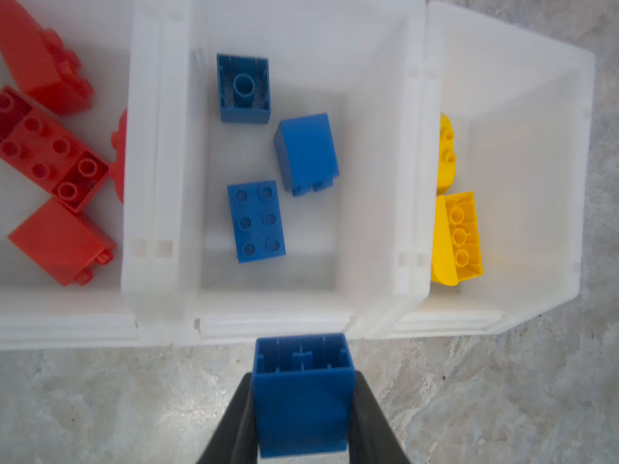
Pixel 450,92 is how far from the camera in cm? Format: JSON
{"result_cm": 20.2}
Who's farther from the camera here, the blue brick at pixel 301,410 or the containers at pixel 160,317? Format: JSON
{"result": "containers"}
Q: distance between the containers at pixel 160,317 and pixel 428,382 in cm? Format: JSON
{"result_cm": 22.6}
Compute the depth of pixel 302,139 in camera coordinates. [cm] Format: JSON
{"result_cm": 16.5}
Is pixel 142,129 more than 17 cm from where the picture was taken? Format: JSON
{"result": false}
